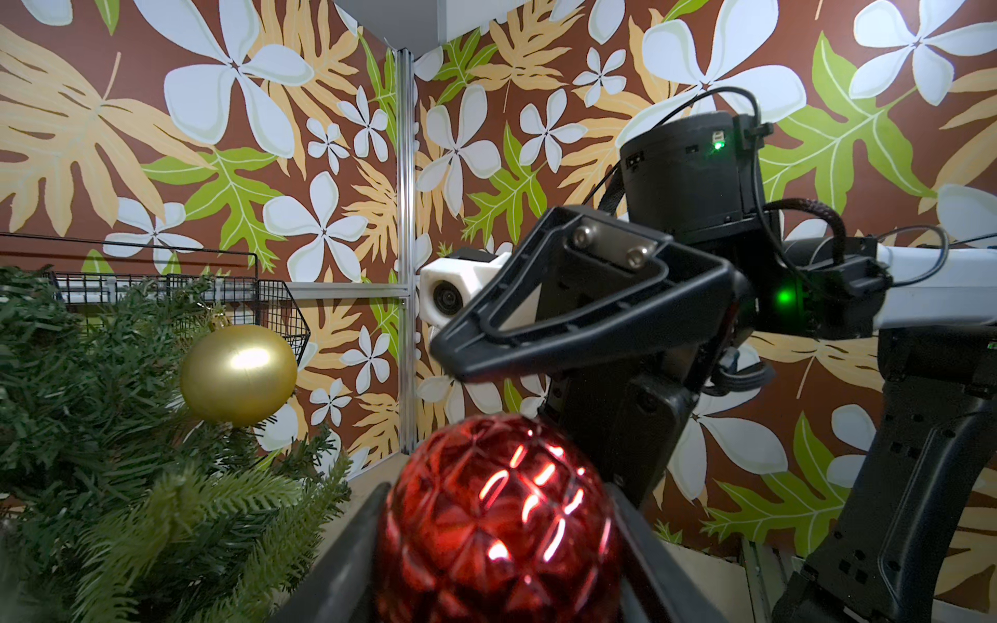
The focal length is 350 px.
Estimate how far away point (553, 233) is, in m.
0.120
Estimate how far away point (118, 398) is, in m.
0.187
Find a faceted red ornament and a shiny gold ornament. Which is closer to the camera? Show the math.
Faceted red ornament: pixel (496, 539), depth ~ 6.2 cm
Shiny gold ornament: pixel (240, 364), depth ~ 19.6 cm
Depths: 6.2 < 19.6
Closer to the camera: faceted red ornament
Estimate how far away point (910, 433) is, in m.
0.279
